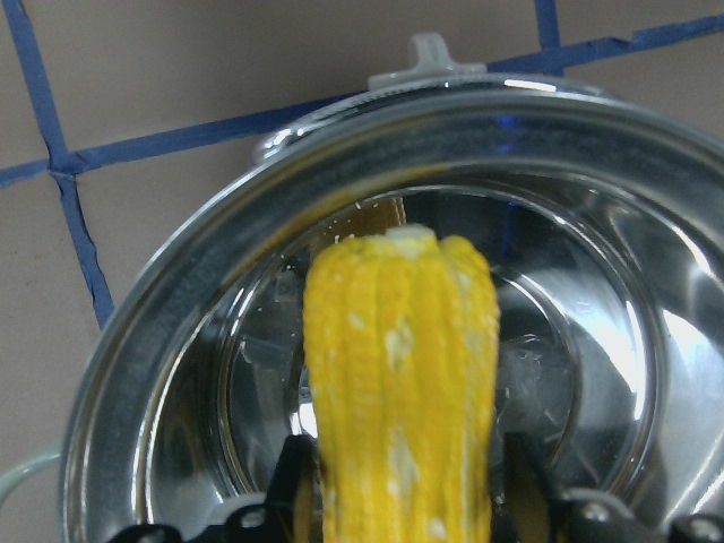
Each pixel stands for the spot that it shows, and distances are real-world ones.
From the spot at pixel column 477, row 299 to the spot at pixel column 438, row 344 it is 1.6 cm.
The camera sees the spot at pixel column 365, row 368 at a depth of 13.3 cm.
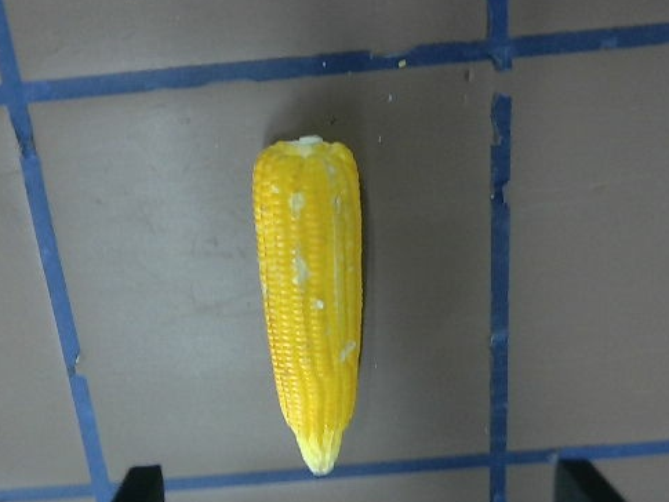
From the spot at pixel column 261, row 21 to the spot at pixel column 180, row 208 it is 10.2 cm.
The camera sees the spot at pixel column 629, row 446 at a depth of 39.6 cm.
